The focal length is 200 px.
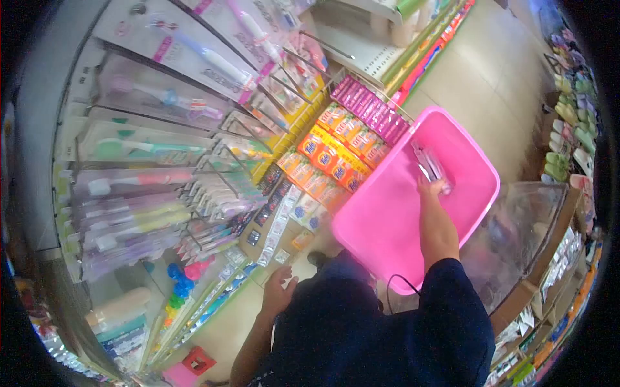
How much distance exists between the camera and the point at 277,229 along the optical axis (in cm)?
82.8

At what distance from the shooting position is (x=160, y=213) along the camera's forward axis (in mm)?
242

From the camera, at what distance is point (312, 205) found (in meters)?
0.77

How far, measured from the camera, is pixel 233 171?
20.84 inches

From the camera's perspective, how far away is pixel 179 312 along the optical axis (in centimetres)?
67.7

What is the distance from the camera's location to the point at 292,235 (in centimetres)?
82.9

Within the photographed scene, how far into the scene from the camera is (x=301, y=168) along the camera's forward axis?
0.77 m

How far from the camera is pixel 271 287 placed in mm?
454

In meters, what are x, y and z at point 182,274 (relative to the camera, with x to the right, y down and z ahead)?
(-0.423, 0.318, 0.538)

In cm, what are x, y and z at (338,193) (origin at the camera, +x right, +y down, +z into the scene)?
(12.6, 4.1, 74.2)

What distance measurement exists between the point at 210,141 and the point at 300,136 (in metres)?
0.52

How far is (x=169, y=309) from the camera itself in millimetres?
644

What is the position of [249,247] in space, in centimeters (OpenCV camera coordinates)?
(-25.4, 29.7, 85.9)
